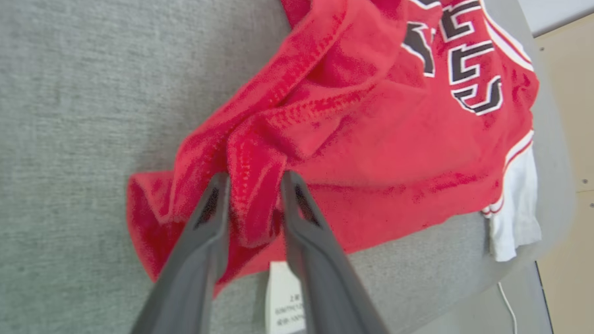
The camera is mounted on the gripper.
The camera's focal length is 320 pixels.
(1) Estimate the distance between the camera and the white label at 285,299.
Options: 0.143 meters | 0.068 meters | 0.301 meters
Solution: 0.143 meters
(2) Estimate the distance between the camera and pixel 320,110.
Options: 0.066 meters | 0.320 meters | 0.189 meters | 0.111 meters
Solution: 0.111 meters
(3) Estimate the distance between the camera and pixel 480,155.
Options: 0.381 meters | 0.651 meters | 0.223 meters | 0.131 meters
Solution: 0.223 meters
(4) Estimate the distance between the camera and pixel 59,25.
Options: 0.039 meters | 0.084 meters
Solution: 0.084 meters
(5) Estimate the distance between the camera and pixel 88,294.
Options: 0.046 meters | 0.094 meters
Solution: 0.094 meters
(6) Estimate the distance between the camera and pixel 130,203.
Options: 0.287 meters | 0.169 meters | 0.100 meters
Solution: 0.100 meters
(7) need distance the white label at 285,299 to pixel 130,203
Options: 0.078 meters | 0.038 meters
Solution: 0.078 meters
